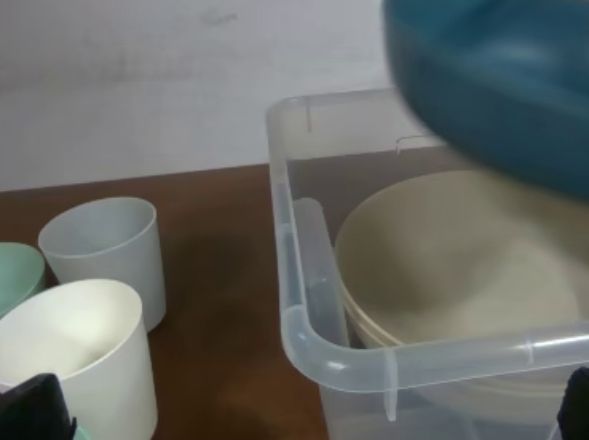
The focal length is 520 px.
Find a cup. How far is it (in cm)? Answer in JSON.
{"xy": [75, 241], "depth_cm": 35.9}
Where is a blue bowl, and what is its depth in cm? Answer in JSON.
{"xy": [569, 133], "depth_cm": 16.8}
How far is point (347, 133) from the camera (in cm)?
38.4
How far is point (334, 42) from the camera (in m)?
0.56
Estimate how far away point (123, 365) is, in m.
0.25
